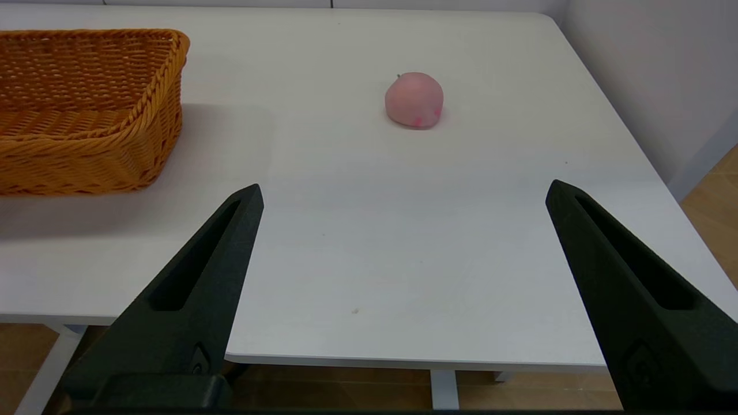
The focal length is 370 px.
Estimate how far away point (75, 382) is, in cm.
6.2
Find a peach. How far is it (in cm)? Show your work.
Location: (414, 98)
Opposite edges: (385, 94), (442, 105)
Size in the image = √((442 - 385)² + (105 - 94)²) = 58 px
True size ≈ 6.5 cm
Depth = focal length × true size / size in the image = 370 × 6.5 / 58 = 41.5 cm
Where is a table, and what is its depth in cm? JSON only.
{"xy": [369, 230], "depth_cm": 31.6}
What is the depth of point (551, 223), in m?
0.322
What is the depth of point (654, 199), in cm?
34.0
